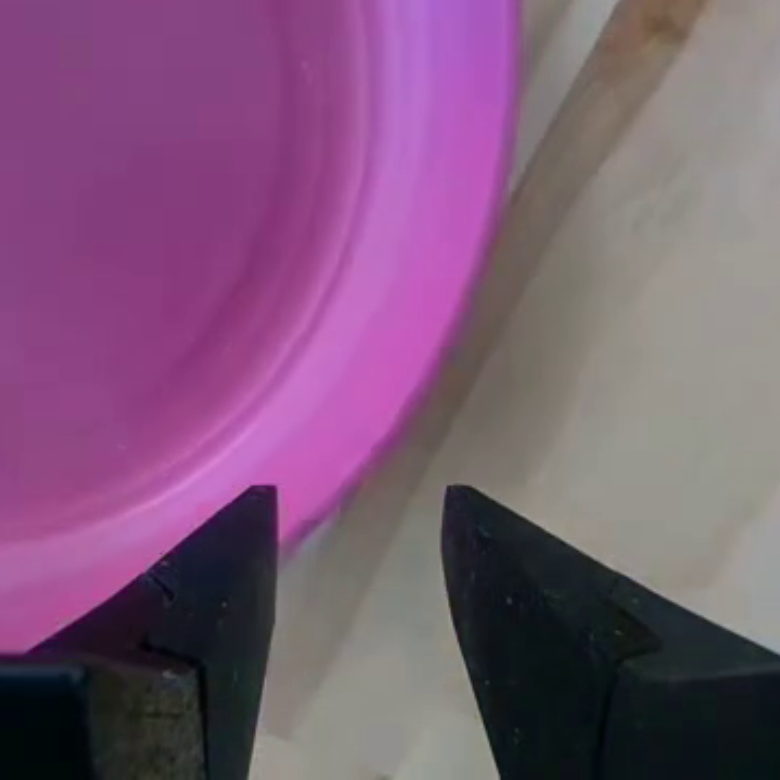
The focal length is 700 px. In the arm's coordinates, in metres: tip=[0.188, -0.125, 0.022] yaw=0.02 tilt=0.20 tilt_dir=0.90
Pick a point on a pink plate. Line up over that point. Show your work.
Pink plate: pixel (44, 248)
Going straight down, the gripper lands at: (347, 480)
Gap right in the picture ≈ -0.053 m
Gap up in the picture ≈ 0.042 m
Picture right, in the arm's axes = (cos(yaw), sin(yaw)) = (cos(0.02), sin(0.02)) = (1.000, 0.020)
Picture up, in the arm's axes = (-sin(yaw), cos(yaw)) = (-0.020, 1.000)
Move = gap right × picture right + gap up × picture up = -0.053 × (1.000, 0.020) + 0.042 × (-0.020, 1.000) = (-0.054, 0.041) m
Target = tip + move = (0.188, -0.125) + (-0.054, 0.041) = (0.134, -0.084) m
Distance to move = √((-0.054)² + 0.041²) = 0.068 m
Lined up before the move (within 0.02 m)? 0.068 ≥ 0.02, so no
